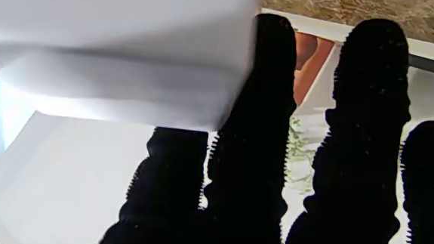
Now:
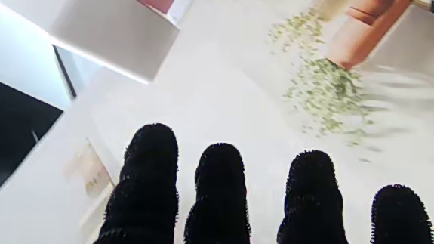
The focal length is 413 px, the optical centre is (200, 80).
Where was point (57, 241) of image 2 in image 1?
out of view
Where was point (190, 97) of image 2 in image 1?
[122, 166]
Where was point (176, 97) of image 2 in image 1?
[107, 168]
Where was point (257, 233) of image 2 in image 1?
out of view
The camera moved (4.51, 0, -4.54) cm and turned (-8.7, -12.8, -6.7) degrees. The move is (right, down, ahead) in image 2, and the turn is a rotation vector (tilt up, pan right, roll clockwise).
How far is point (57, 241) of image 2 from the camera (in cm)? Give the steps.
Same point in image 1: out of view, so can't triangulate
Depth ≈ 100.9 cm
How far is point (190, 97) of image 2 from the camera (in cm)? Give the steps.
Same point in image 1: (122, 166)
Lens distortion: small
With the camera's turn undone = (122, 166) rotated by (8.7, 12.8, 6.7) degrees = (210, 97)
Shift in x = 210 − 190 = 20 px
Pixels from centre = 210 − 200 = 10 px
Depth = (focal length × move right − pixels from centre × move ahead) ÷ shift = (413 × 4.51 − 10 × (-4.54)) ÷ 20 = (1862.63 − (-45.4)) ÷ 20 = 1908.03 ÷ 20 = 95.4 cm
